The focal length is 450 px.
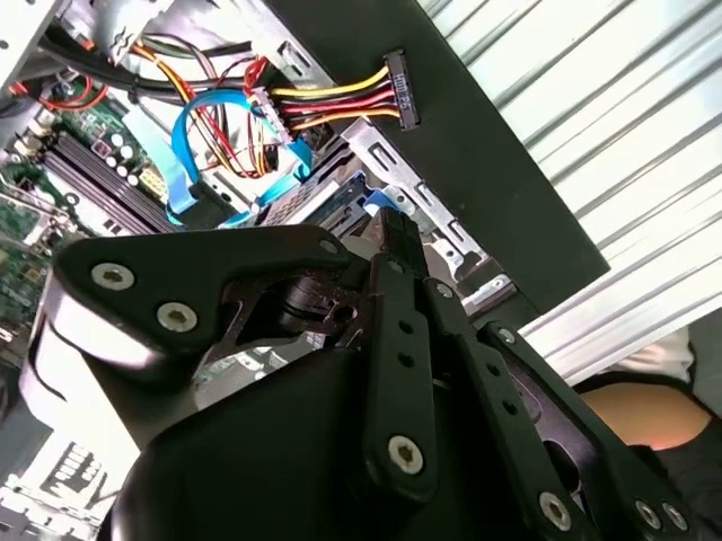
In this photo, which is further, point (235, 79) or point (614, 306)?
point (614, 306)

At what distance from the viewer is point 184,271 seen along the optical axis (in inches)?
3.23

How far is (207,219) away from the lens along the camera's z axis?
14.5cm

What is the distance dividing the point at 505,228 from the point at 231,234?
4.77 inches

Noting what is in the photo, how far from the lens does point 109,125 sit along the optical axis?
1.027 ft

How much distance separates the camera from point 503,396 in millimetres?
89

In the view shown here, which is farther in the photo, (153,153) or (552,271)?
(552,271)

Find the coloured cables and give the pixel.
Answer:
[334, 104]

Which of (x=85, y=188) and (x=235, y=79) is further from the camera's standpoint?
(x=85, y=188)

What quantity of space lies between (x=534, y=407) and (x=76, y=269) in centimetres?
10.4

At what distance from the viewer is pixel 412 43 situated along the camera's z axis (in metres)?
0.146

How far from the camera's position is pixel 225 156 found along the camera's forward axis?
0.874 feet

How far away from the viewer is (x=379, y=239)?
147 mm

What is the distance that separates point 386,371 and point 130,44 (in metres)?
0.256

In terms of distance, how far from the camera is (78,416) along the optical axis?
7.2 cm

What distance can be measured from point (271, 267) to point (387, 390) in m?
0.039

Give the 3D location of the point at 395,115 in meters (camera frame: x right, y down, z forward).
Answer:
(0.012, -0.051, 0.149)

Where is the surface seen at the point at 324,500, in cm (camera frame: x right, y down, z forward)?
(-0.5, 3.2, 6.1)
